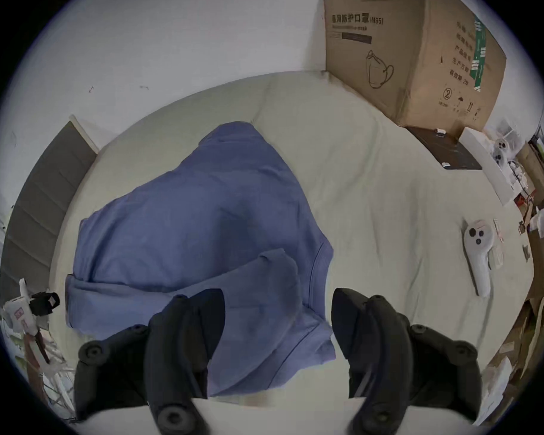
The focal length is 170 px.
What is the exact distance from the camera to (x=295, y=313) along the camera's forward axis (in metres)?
0.158

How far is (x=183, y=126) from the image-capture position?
1.409 feet

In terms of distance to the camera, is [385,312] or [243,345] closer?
[385,312]

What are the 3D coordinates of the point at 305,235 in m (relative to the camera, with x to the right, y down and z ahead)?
(0.042, 0.022, 0.204)

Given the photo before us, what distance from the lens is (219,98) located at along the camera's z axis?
0.507 m

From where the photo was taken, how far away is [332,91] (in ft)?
1.429

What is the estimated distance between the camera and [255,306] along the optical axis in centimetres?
16.9

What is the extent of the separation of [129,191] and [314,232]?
43.5 cm

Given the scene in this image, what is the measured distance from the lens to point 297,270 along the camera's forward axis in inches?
7.31

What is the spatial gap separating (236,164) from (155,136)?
1.407 ft

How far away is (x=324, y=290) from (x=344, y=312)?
0.086 metres

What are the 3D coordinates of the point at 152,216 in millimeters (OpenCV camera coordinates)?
(-229, -3, 272)

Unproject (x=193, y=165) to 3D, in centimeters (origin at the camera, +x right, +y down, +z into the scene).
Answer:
(-15.3, -10.0, 29.6)

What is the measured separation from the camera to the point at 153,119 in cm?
57.6

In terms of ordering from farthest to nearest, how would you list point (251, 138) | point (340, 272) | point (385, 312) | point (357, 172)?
point (251, 138)
point (357, 172)
point (340, 272)
point (385, 312)

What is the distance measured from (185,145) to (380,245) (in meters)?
0.452

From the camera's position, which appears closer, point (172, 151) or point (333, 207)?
point (333, 207)

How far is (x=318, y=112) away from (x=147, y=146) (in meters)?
0.523

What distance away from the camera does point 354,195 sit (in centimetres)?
22.8

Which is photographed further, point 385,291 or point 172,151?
point 172,151

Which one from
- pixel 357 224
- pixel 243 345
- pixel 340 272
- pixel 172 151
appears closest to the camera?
pixel 243 345

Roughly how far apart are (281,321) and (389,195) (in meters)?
0.235

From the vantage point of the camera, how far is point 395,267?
0.170 metres
